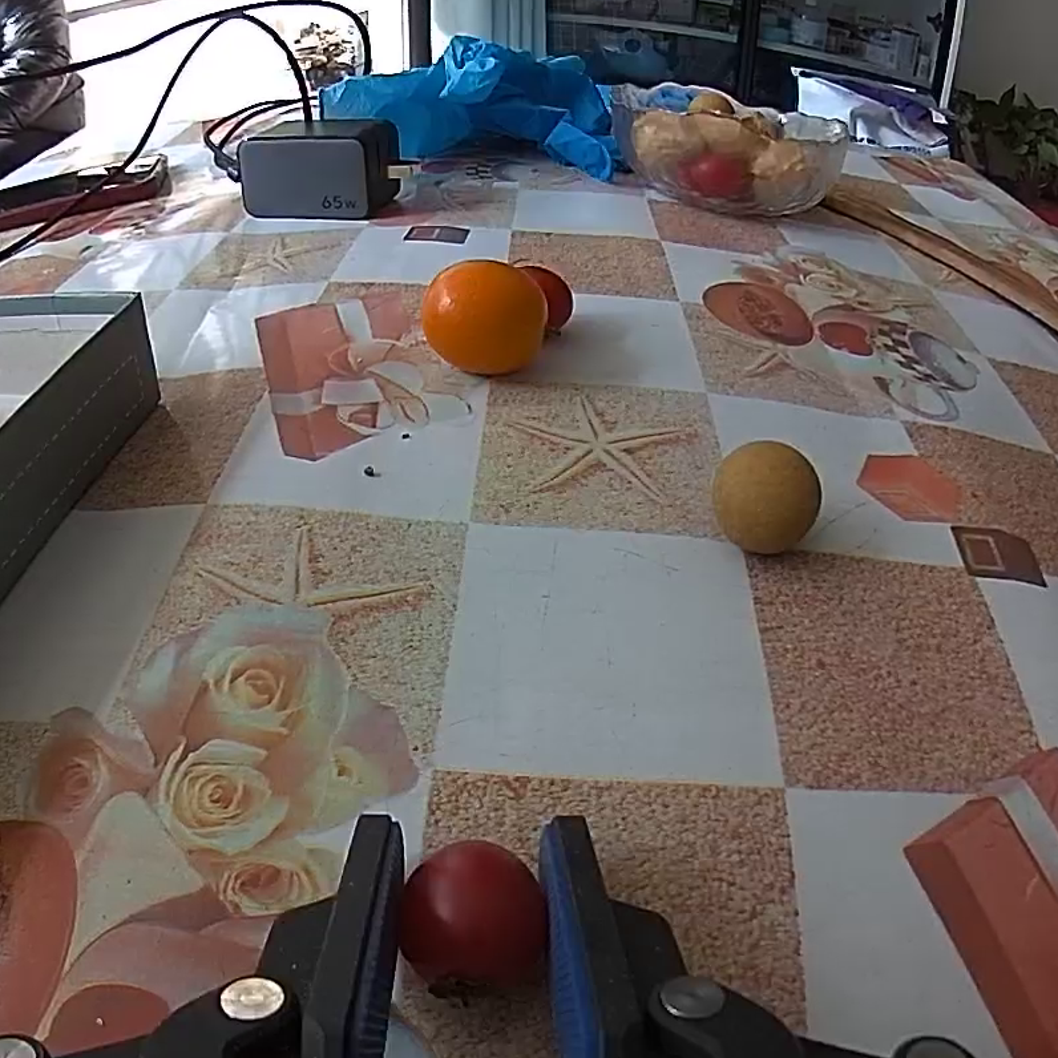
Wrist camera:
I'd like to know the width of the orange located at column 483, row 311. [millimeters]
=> about 35 mm
